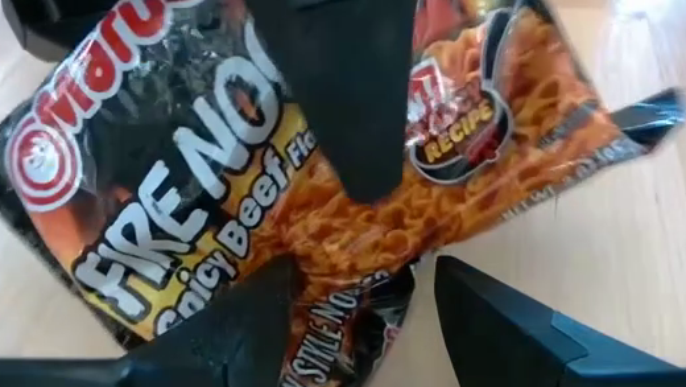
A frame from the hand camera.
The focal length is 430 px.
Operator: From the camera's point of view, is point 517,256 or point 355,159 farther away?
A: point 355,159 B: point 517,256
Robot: B
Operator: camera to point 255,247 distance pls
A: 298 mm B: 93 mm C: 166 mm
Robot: B
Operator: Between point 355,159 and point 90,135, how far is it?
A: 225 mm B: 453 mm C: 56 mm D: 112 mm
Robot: C
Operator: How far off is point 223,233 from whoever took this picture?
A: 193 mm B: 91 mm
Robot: B
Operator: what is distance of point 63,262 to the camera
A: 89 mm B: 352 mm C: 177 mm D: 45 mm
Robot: A
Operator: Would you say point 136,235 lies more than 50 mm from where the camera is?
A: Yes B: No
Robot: A
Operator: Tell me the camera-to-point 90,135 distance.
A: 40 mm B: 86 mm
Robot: B
